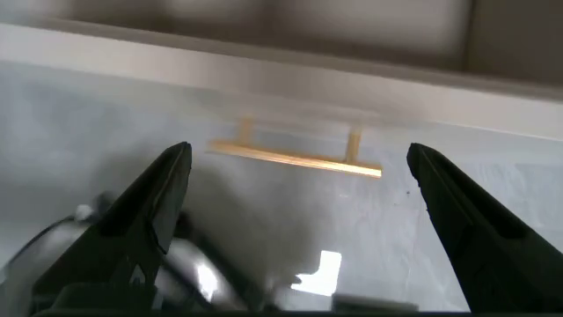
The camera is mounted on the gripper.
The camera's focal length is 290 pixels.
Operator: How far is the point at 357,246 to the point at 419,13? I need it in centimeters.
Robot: about 50 cm
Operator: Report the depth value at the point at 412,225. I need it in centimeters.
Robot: about 65 cm
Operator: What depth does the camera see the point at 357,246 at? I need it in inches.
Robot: about 26 in
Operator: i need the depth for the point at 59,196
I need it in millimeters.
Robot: about 683 mm
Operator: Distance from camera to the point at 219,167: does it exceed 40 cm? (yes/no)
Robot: yes
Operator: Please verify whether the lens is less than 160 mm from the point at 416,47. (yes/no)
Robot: no
